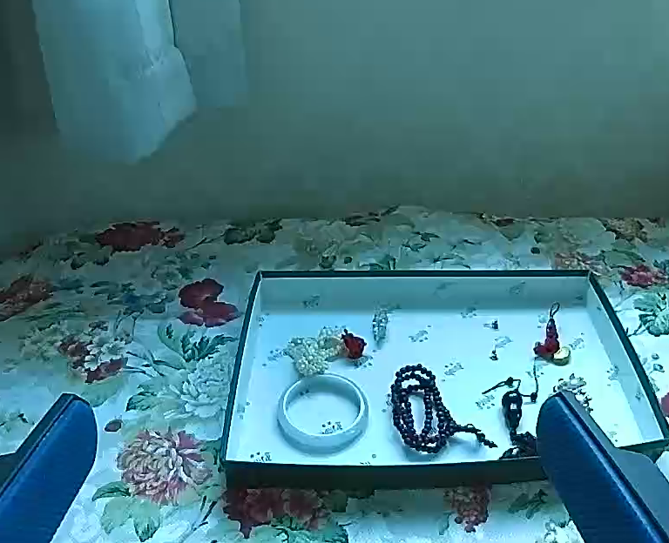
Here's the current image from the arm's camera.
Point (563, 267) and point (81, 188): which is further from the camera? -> Of point (563, 267) and point (81, 188), the more distant from the viewpoint is point (81, 188).
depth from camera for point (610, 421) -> From the viewpoint of this photo, point (610, 421) is 38.7 cm away.
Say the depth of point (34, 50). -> Looking through the camera, point (34, 50) is about 52.5 cm away.
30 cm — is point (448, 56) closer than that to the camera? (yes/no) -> No
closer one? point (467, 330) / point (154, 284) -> For point (467, 330) versus point (154, 284), closer to the camera is point (467, 330).
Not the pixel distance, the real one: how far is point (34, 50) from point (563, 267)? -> In the real scene, point (34, 50) and point (563, 267) are separated by 67.3 cm, point to point.
